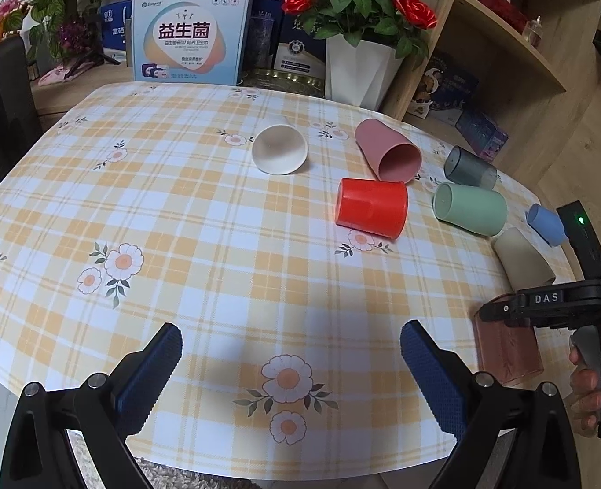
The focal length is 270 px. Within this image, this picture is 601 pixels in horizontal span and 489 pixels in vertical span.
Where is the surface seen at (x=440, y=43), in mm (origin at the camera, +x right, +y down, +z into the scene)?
(453, -635, 597)

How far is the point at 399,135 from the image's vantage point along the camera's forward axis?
13.49 inches

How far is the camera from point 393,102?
507mm

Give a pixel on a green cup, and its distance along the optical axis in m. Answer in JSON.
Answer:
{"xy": [470, 209], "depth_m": 0.319}

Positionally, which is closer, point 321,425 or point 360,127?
point 321,425

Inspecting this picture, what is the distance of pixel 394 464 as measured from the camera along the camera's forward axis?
15.6cm

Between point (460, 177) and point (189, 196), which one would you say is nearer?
point (189, 196)

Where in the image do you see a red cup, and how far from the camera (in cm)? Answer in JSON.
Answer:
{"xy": [371, 209], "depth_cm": 26.1}

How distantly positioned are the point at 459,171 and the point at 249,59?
1.915 ft

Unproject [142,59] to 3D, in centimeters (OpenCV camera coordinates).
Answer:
(-37.0, -44.2, 45.1)

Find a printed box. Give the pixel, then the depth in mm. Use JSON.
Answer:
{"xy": [190, 37], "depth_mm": 430}

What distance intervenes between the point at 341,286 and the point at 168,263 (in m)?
0.159

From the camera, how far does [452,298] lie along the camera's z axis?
274 mm

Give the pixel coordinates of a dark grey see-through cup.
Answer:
(470, 168)

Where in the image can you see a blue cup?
[547, 223]

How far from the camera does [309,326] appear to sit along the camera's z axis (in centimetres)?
21.8

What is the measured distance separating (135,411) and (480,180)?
54.9 cm

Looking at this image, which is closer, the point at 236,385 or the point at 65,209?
the point at 236,385

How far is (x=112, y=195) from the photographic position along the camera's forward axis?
0.812 ft

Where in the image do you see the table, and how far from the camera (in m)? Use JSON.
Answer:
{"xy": [212, 261], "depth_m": 0.233}

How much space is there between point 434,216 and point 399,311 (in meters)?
0.180

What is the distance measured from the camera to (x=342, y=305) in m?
0.238

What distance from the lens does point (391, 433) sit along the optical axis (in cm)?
17.4
